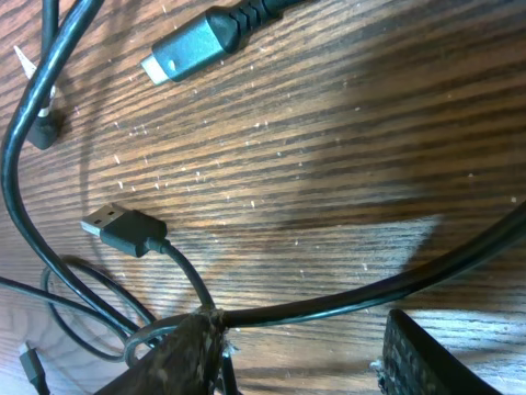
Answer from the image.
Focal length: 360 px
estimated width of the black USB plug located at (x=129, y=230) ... 0.015 m
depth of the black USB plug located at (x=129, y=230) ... 0.130 m
